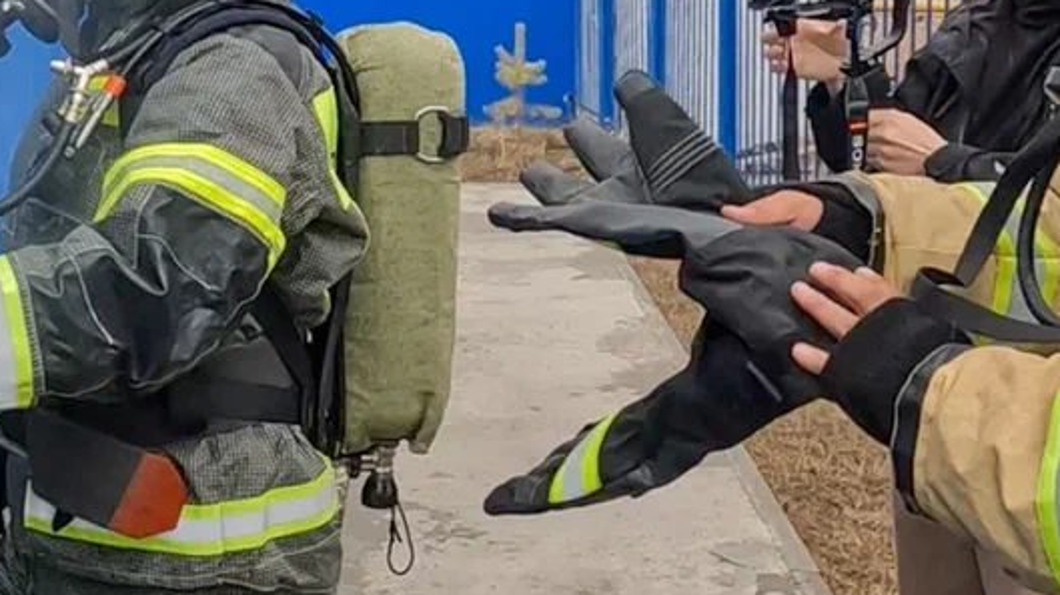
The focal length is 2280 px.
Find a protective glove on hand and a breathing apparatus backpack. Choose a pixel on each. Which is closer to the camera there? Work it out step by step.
Protective glove on hand: pixel (718, 365), depth ~ 170.4 cm
Breathing apparatus backpack: pixel (403, 223), depth ~ 242.5 cm
Compare the depths: 170.4 < 242.5
Closer: protective glove on hand
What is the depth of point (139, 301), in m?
1.941
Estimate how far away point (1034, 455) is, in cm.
147.9
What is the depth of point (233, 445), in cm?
219.9
